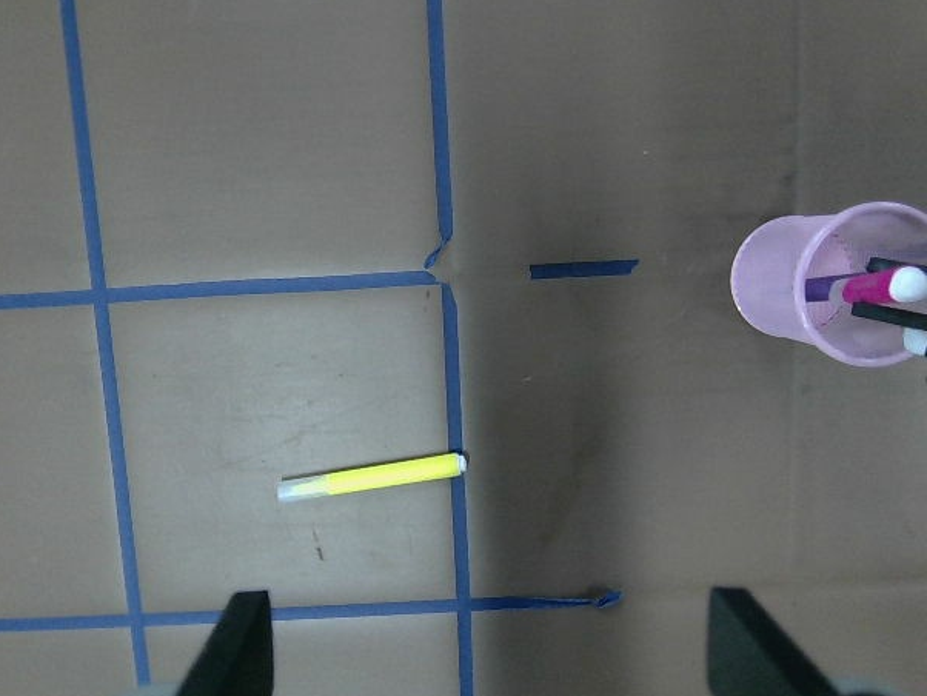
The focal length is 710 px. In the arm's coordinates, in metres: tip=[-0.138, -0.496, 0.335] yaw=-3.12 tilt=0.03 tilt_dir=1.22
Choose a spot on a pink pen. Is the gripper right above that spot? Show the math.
Pink pen: at (901, 284)
Where the gripper would land: (460, 359)
Error right in the picture ≈ 0.210 m
Error up in the picture ≈ 0.057 m
Picture right, in the arm's axes = (cos(yaw), sin(yaw)) = (cos(-3.12), sin(-3.12)) = (-1.000, -0.022)
Picture up, in the arm's axes = (-sin(yaw), cos(yaw)) = (0.022, -1.000)
Move = error right · picture right + error up · picture up = 0.210 · (-1.000, -0.022) + 0.057 · (0.022, -1.000) = (-0.209, -0.062) m
New position = tip + move = (-0.138, -0.496) + (-0.209, -0.062) = (-0.347, -0.558) m
Distance to move = √((-0.209)² + (-0.062)²) = 0.218 m
Lined up (within 0.02 m)? 0.218 ≥ 0.02, so no
